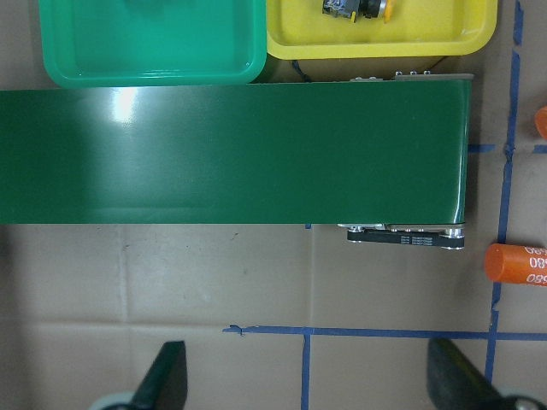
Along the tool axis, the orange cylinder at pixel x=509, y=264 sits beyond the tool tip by twenty-nine centimetres.
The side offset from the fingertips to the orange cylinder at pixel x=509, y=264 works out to twenty-six centimetres to the right.
